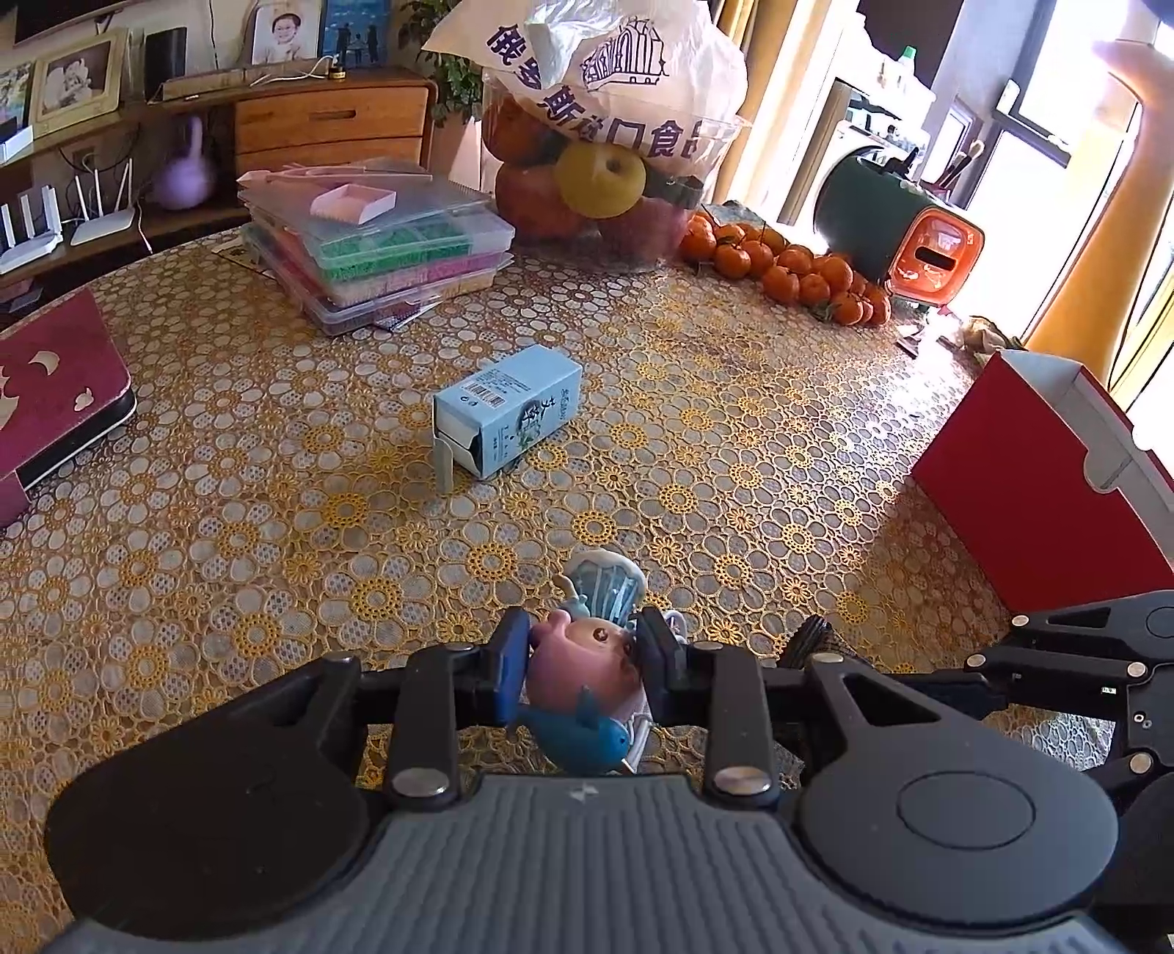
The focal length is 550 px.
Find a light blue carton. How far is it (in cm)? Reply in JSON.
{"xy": [515, 402], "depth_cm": 23.6}
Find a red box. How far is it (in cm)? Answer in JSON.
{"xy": [1037, 472], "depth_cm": 24.1}
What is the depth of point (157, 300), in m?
0.285
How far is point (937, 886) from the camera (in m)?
0.034
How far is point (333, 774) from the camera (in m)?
0.056
